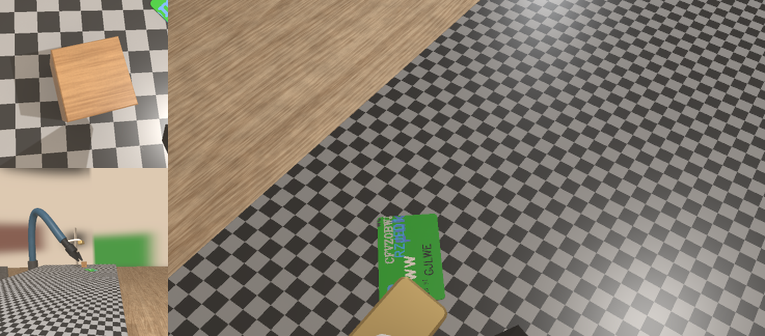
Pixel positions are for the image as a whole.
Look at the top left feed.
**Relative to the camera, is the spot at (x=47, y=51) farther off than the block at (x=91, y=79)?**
Yes.

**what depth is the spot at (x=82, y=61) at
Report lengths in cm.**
Roughly 12.2 cm.

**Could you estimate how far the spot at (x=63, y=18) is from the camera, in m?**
Estimated at 0.161 m.

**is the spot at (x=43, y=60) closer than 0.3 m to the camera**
Yes.

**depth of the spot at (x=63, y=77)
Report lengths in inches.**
Approximately 4.7 in.

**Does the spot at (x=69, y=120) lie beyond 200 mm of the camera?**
No.

